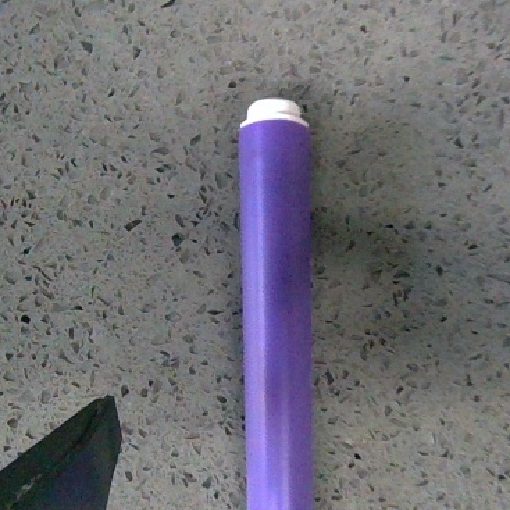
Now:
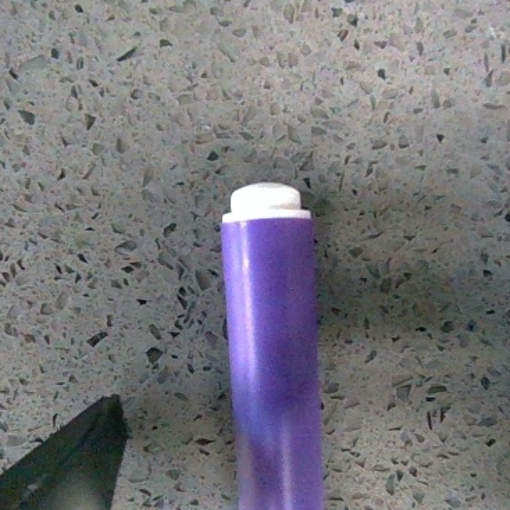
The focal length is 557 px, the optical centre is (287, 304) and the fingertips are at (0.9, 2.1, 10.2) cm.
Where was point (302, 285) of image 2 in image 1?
[301, 176]
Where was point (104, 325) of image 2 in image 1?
[139, 214]
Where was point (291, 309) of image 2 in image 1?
[292, 197]
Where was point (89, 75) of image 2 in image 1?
[138, 17]
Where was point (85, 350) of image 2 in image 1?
[122, 234]
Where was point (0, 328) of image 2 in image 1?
[53, 214]
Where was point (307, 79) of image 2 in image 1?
[307, 30]
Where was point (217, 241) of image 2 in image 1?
[233, 147]
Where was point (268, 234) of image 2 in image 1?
[277, 131]
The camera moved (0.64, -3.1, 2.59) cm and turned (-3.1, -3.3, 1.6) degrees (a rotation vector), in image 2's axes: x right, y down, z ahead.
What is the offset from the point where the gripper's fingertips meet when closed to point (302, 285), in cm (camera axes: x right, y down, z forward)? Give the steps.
Same point in image 1: (301, 176)
Lens distortion: small
Without the rotation = (301, 176) rotated by (3.1, 3.3, -1.6) degrees = (330, 143)
Shift in y = 143 - 285 = -142 px
Pixels from centre = 143 - 304 = -161 px
Depth = (focal length · move down - pixels from centre · move ahead) / shift = (557 · (-3.1) - (-161) · 2.59) / (-142) = (-1726.7 - (-416.99)) / (-142) = -1309.71 / (-142) = 9.2 cm
Right of the camera = (x - centre x) · depth / focal length = (302 - 287) · 9.2 / 557 = 0.2 cm
Down from the camera = (y - centre y) · depth / focal length = (285 - 304) · 9.2 / 557 = -0.3 cm
Offset = (right, down, depth) - fingertips = (0.2, -0.3, 9.2) - (0.9, 2.1, 10.2) = (-0.7, -2.4, -1.0) cm
Would the fingertips close on that exact spot? no
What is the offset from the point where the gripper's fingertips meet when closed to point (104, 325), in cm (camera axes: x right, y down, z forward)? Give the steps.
Same point in image 1: (139, 214)
Lens distortion: small
Without the rotation = (139, 214) rotated by (3.1, 3.3, -1.6) degrees = (169, 188)
Shift in y = 188 - 325 = -137 px
Pixels from centre = 188 - 304 = -116 px
Depth = (focal length · move down - pixels from centre · move ahead) / shift = (557 · (-3.1) - (-116) · 2.59) / (-137) = (-1726.7 - (-300.44)) / (-137) = -1426.26 / (-137) = 10.4 cm
Right of the camera = (x - centre x) · depth / focal length = (104 - 287) · 10.4 / 557 = -3.4 cm
Down from the camera = (y - centre y) · depth / focal length = (325 - 304) · 10.4 / 557 = 0.4 cm
Offset = (right, down, depth) - fingertips = (-3.4, 0.4, 10.4) - (0.9, 2.1, 10.2) = (-4.3, -1.7, 0.2) cm
Would the fingertips close on that exact spot? maybe
